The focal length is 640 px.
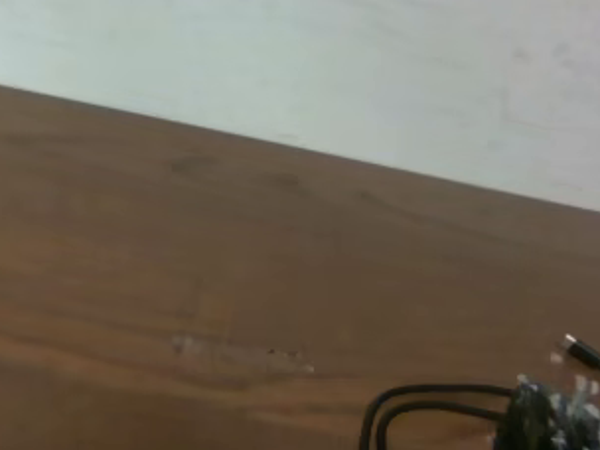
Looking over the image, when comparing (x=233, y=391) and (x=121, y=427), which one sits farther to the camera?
(x=233, y=391)

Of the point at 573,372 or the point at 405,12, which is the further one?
the point at 405,12

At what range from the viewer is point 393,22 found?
23.07 inches

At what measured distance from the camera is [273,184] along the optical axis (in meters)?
0.550

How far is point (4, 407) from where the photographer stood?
0.277m

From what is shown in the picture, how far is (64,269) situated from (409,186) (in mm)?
357

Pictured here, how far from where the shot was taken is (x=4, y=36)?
539mm

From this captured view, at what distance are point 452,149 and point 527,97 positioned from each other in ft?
0.254

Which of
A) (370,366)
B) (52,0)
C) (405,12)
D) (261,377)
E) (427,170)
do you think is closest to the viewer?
(261,377)

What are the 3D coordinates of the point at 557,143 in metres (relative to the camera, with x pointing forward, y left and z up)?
(0.668, -0.238, 0.078)

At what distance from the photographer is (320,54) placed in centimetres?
59.0

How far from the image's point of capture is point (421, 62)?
60.7cm

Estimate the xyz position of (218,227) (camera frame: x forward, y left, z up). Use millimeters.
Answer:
(465, 60, -2)

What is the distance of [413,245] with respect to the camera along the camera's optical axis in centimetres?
53.0

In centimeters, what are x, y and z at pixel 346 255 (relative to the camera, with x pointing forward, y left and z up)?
(48.7, -3.1, -2.2)

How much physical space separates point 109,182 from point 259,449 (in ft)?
0.815

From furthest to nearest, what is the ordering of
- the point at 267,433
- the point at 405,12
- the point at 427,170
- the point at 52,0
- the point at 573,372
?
the point at 427,170, the point at 405,12, the point at 52,0, the point at 573,372, the point at 267,433

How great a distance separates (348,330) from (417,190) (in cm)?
25.0

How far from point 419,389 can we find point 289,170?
25.5cm

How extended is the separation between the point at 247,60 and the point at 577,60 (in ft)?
0.958

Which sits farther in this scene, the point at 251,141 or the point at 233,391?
the point at 251,141

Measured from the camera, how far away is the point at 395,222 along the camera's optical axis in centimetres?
55.9

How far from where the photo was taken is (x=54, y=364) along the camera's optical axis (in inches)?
12.13
